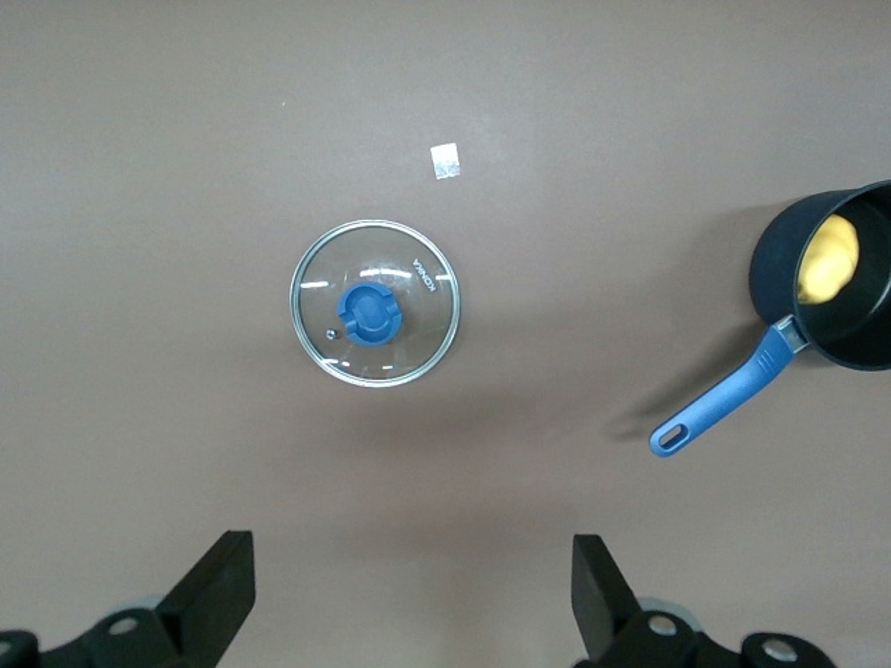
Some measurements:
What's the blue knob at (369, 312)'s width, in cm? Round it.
5
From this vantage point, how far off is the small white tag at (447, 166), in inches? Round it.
21
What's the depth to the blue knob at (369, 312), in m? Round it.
0.50
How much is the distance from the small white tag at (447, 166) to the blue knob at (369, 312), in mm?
162
